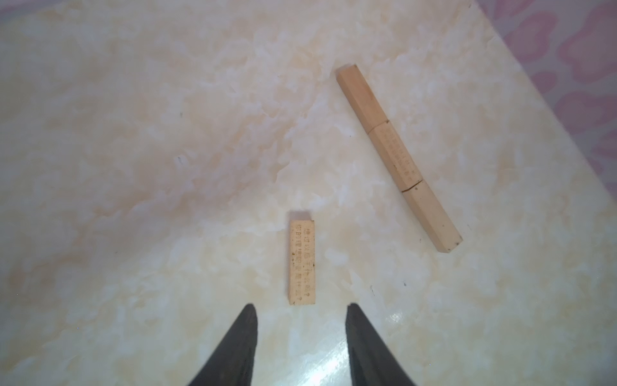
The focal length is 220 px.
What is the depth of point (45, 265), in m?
0.196
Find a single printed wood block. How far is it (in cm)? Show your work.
Pixel: (302, 262)
Edges: (289, 259), (315, 259)
Apparent size = 315 - 289 = 26 px
Physical size ≈ 2.6 cm
Depth = focal length × physical size / apparent size = 220 × 2.6 / 26 = 22.0 cm
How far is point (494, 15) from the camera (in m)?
0.360
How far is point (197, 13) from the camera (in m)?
0.259
